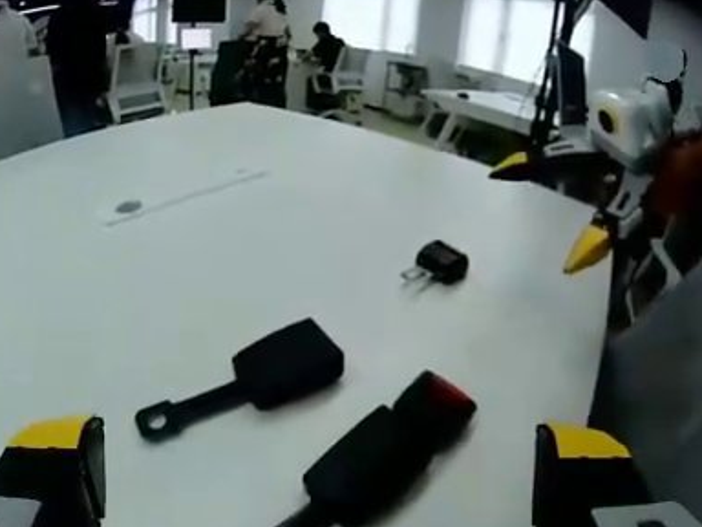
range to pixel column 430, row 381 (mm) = 263
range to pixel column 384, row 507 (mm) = 206
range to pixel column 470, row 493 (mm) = 216
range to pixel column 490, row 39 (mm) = 3531
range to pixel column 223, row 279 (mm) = 383
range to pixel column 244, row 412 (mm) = 255
